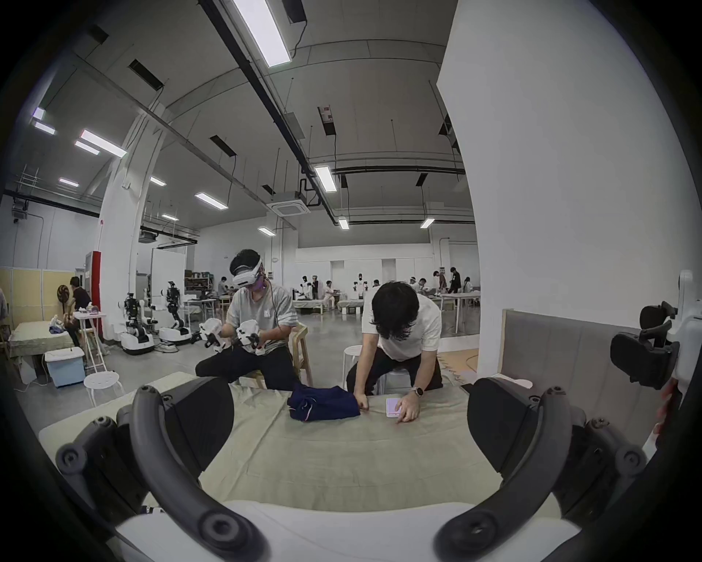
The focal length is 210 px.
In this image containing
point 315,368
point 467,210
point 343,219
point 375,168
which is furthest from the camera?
point 467,210

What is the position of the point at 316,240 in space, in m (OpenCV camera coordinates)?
(-1.646, -1.930, 9.464)

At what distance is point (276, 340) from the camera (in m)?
1.230

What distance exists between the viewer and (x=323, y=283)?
9.333 m

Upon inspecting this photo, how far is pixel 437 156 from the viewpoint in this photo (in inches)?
225.58

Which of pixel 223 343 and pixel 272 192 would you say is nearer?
pixel 223 343

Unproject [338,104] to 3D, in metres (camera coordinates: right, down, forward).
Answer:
(-0.325, -4.291, 3.822)

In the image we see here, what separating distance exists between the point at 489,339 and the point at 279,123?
3.915m

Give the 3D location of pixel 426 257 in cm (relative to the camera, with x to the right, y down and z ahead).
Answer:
(342.3, -109.1, 906.3)

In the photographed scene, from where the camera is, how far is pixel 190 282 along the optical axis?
9339mm

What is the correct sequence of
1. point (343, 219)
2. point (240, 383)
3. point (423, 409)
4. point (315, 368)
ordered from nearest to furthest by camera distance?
point (423, 409)
point (240, 383)
point (315, 368)
point (343, 219)

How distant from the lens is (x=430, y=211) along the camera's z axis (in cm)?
937.8

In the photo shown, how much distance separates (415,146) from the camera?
5.468m

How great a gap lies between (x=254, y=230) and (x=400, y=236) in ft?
23.594

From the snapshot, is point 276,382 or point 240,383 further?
point 240,383

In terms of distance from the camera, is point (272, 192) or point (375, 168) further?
point (272, 192)

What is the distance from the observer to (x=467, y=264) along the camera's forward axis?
886.8cm

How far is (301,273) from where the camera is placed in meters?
9.430

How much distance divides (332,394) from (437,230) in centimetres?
968.6

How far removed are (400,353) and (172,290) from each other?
405.9 cm

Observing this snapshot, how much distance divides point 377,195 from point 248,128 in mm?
6278

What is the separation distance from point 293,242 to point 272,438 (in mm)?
9625

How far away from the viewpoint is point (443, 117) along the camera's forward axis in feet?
12.699
